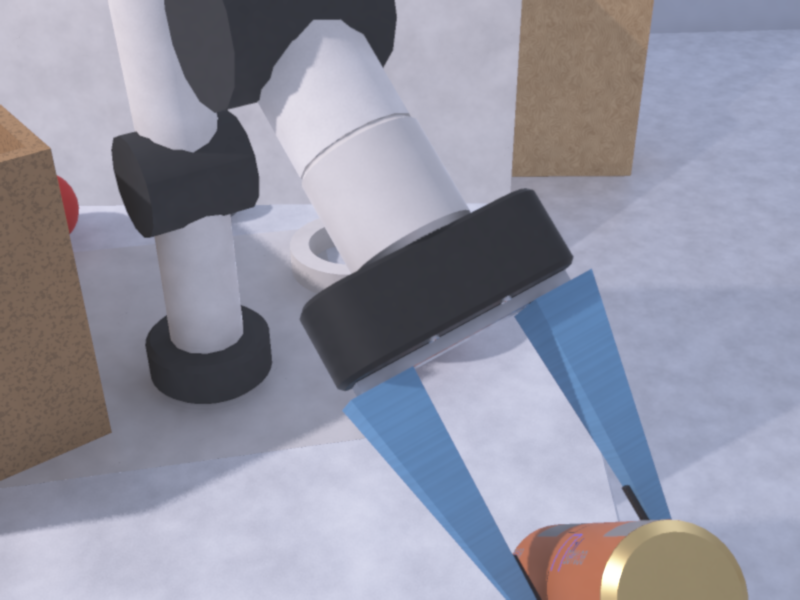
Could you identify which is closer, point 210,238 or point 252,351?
point 210,238

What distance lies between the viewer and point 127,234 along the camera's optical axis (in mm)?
956

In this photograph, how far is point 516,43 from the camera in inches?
49.95

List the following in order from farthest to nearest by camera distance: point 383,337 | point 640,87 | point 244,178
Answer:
point 640,87 > point 244,178 > point 383,337

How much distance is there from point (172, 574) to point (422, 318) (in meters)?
0.306

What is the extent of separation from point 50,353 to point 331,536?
0.715 feet

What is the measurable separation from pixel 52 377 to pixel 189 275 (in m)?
0.113

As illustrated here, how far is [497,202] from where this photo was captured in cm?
40.7

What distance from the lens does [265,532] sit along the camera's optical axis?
637 mm

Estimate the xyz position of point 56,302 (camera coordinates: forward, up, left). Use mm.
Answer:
(644, -2, 219)

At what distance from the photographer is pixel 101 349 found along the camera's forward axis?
2.629 ft

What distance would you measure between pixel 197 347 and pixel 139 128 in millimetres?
168

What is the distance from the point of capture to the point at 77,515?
650 millimetres

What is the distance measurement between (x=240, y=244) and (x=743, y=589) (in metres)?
0.667

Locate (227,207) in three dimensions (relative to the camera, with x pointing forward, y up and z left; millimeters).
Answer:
(682, 62, 116)

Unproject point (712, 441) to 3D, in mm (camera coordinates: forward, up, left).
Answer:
(2105, -295, -651)

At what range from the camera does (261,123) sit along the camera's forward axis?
132.8 cm

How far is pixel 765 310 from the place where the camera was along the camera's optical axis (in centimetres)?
251.0

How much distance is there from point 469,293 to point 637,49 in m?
2.696

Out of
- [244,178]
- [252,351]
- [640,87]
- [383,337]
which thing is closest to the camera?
[383,337]

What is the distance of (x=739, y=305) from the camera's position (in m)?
2.530

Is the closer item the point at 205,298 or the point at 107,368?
the point at 205,298
